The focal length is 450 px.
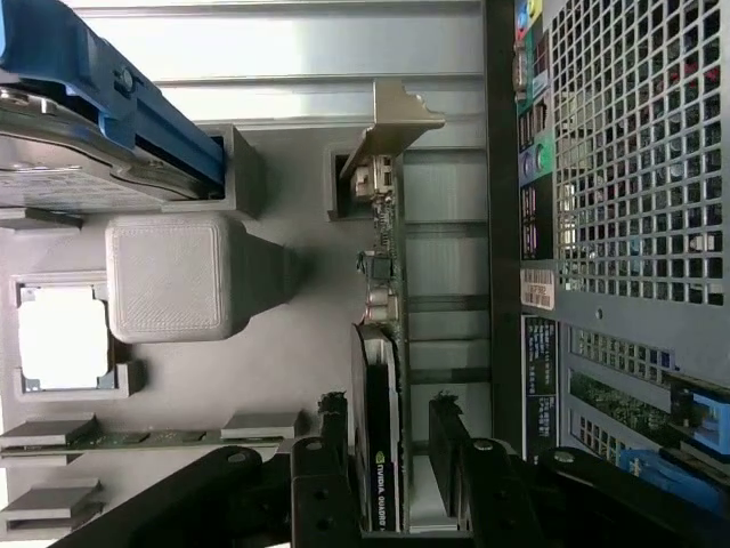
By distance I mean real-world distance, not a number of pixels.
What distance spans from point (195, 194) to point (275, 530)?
0.143m

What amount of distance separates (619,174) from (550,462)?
0.095 m

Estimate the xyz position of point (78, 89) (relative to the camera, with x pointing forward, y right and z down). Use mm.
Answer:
(92, -59, -39)

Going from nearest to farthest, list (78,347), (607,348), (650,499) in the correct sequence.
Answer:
(650,499) < (607,348) < (78,347)

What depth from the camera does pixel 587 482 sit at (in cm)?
9.0

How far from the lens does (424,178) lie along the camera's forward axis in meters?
0.241

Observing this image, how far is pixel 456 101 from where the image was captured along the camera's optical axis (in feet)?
0.787

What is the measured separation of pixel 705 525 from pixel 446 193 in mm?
188

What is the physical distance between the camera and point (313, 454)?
0.331ft

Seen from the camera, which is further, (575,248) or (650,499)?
(575,248)

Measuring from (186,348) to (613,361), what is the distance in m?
0.200

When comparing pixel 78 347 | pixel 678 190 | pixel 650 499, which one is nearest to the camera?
pixel 650 499

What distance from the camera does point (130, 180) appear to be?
0.501 feet

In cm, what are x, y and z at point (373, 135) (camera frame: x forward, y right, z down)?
(12.8, 0.3, -4.1)

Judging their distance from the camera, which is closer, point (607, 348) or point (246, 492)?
point (246, 492)

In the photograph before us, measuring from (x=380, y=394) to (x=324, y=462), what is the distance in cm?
6.8

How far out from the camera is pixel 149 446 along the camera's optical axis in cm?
21.5

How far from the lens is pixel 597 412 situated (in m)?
0.190

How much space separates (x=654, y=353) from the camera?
12.8cm

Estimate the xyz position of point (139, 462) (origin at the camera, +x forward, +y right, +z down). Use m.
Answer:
(0.239, -0.121, 0.099)

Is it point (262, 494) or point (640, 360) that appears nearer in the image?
point (262, 494)

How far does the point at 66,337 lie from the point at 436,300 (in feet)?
0.621

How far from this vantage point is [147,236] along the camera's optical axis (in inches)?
3.82
